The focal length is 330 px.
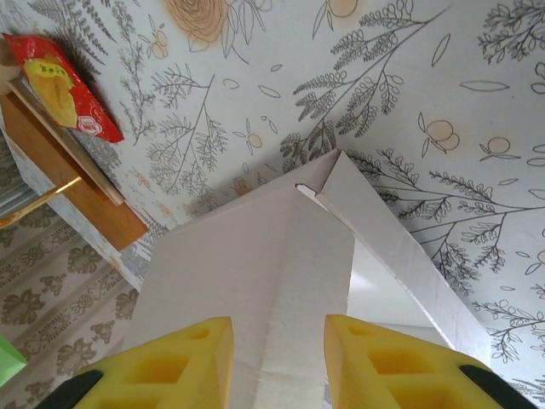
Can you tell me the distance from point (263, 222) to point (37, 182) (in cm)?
61.4

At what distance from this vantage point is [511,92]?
0.350 feet

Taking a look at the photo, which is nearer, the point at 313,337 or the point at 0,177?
the point at 313,337

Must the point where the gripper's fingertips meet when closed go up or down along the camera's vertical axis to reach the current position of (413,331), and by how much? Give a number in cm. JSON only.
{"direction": "down", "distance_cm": 4.7}

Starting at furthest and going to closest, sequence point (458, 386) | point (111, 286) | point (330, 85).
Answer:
point (111, 286) > point (330, 85) > point (458, 386)

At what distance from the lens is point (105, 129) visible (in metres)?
0.28

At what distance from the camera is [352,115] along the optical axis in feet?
0.48

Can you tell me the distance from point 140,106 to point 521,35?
22.3 centimetres

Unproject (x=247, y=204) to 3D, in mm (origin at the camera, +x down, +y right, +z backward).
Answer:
(0, -14, -166)

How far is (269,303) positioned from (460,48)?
0.11 metres

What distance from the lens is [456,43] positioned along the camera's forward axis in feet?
0.35

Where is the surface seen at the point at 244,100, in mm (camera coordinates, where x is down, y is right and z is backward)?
(-55, -16, -177)

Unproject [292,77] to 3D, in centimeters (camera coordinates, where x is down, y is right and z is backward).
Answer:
(-5.7, 0.8, -15.1)

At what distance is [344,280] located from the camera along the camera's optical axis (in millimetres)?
136

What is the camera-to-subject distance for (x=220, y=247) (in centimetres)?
17.3

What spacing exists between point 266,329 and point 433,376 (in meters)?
0.07

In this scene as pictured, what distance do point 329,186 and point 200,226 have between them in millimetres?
105

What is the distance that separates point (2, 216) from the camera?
0.66 meters

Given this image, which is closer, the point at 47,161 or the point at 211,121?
the point at 211,121

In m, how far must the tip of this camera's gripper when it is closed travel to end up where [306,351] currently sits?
0.04

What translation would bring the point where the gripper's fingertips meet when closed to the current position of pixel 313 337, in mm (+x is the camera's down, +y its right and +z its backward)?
(14, 13, -30)

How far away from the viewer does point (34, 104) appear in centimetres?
32.4

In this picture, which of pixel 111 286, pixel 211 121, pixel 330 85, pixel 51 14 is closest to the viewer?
pixel 330 85

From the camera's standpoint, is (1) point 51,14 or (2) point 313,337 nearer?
(2) point 313,337

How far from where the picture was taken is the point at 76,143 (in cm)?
34.6

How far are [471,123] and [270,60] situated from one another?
88 millimetres

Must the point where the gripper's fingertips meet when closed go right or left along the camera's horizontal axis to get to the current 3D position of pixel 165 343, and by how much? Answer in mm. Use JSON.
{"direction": "left", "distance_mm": 26}
